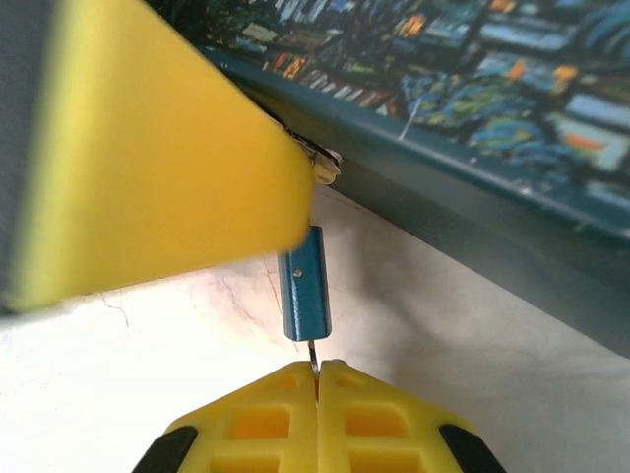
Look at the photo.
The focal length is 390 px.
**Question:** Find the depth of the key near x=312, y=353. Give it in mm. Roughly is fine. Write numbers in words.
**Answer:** ninety millimetres

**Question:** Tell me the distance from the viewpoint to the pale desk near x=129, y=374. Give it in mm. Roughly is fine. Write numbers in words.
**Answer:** one hundred fifty-nine millimetres

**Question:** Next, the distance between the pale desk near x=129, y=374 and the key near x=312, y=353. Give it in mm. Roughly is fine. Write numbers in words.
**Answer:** one hundred seven millimetres

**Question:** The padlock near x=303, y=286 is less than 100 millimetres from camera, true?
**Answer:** yes

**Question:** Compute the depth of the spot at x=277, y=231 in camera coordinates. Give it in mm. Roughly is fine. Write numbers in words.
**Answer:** sixty-nine millimetres

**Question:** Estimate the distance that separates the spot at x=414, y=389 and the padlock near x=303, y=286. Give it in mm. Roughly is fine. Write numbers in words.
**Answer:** forty-six millimetres

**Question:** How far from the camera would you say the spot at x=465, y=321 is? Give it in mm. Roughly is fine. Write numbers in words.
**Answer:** one hundred three millimetres

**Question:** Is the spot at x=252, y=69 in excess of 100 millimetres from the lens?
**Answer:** no

